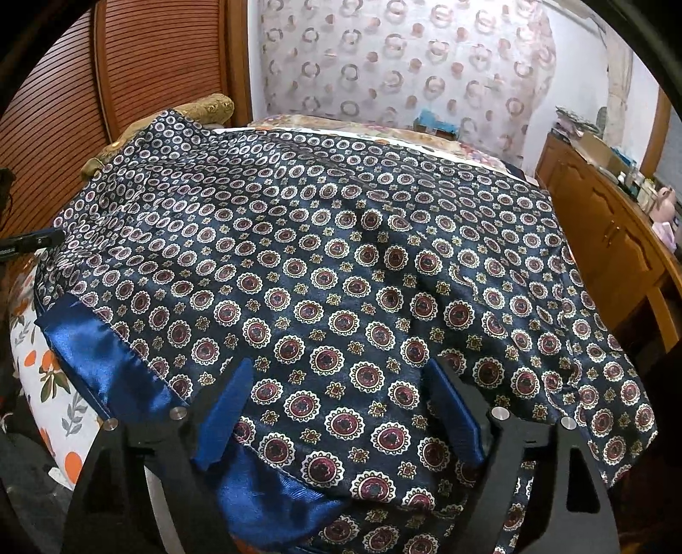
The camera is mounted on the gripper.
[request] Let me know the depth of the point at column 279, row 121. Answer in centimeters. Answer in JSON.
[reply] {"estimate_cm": 114.7}
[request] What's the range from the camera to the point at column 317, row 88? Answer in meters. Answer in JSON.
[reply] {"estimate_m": 1.570}
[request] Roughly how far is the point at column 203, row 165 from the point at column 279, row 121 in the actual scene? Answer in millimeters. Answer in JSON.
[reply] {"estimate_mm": 1177}
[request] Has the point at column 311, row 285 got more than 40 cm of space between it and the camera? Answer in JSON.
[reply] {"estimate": false}
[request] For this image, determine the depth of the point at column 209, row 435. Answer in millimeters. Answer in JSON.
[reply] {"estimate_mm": 65}
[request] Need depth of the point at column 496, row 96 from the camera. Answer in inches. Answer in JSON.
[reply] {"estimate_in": 47.3}
